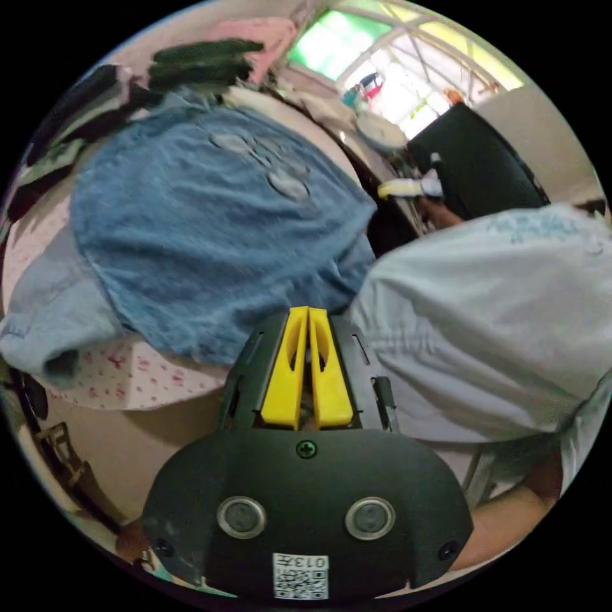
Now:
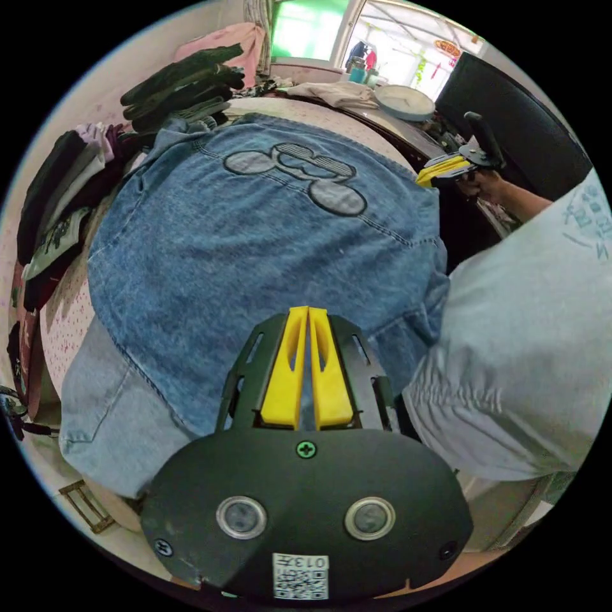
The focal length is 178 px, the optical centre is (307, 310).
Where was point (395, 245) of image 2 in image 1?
[324, 229]
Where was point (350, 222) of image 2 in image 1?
[292, 203]
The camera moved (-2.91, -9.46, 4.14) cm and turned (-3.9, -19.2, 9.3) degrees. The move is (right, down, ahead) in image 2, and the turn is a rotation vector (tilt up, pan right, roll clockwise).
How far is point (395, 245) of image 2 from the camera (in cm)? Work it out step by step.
In image 1: (324, 229)
Lens distortion: too large to triangulate
Estimated depth ≈ 25.9 cm
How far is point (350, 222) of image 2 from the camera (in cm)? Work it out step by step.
In image 1: (292, 203)
Lens distortion: too large to triangulate
Estimated depth ≈ 25.5 cm
